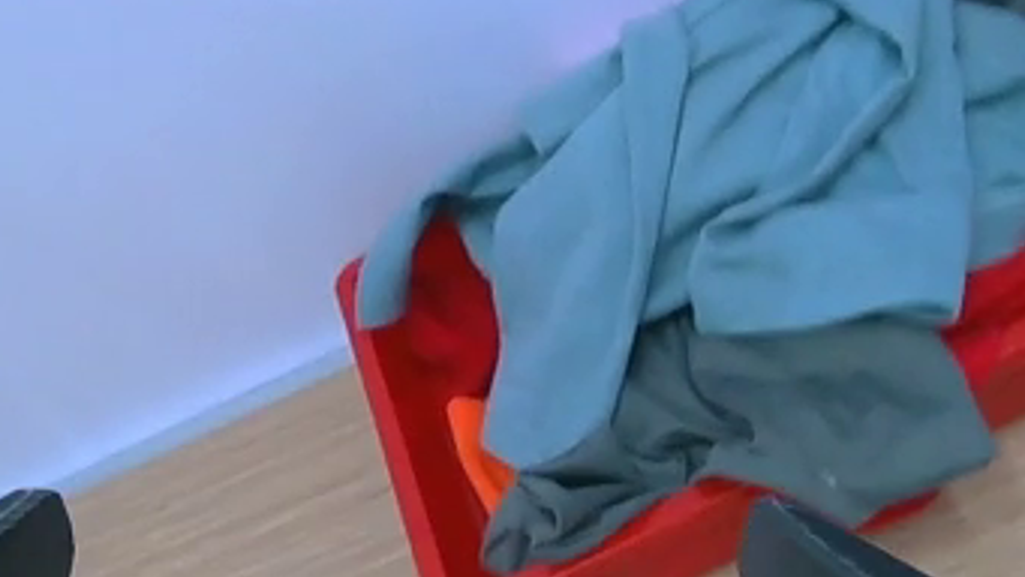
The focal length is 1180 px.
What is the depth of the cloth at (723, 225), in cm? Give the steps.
Real size ~ 31.3 cm
Endpoints: (488, 410), (998, 9)
Apparent size = sqrt((998 - 488)**2 + (410 - 9)**2) = 649 px
Depth = focal length * real size / apparent size = 1180 * 31.3 / 649 = 56.9 cm
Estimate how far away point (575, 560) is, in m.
0.530
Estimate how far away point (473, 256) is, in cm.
67.8
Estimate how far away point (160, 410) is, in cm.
85.9
